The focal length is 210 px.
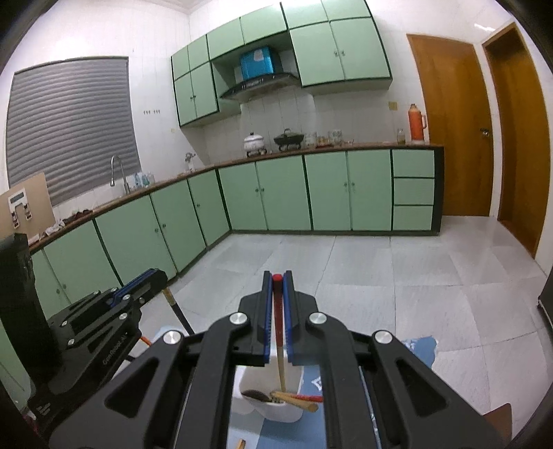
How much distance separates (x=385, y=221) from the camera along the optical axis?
1647mm

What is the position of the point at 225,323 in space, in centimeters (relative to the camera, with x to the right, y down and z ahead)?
(-2.0, 3.8, 7.4)

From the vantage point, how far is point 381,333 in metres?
0.066

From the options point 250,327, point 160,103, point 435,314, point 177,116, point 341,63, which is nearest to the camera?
point 250,327

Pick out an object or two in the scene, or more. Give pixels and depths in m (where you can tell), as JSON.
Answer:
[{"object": "red-topped chopstick", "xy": [279, 345]}, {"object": "white holder", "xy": [249, 383], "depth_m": 0.196}, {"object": "blue patterned mat", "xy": [419, 349], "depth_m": 0.285}]

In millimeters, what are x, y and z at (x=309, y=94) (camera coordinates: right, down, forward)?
(341, -1390, 1920)

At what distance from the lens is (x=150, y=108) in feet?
5.850

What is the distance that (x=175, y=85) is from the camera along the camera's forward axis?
6.464 ft

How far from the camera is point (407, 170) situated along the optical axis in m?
1.396

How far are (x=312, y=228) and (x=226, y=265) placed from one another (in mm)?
850

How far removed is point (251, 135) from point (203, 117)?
0.619 metres

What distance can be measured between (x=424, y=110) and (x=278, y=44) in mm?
1633

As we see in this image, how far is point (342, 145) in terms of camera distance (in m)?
1.634

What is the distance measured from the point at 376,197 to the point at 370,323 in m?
1.054

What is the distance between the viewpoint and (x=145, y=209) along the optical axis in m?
1.346

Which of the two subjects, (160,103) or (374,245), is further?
(160,103)

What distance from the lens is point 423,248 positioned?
1390mm

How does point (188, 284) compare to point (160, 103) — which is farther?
point (160, 103)
